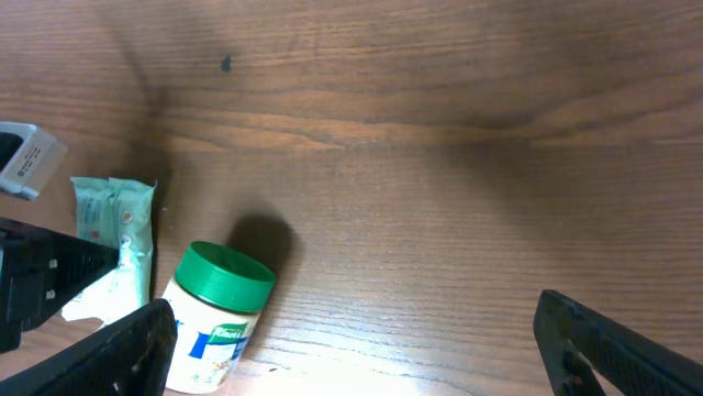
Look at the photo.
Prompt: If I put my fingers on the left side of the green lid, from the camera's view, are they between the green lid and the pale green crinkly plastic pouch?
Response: yes

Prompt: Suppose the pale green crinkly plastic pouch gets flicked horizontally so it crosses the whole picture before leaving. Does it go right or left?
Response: right

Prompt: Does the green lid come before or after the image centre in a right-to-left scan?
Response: after

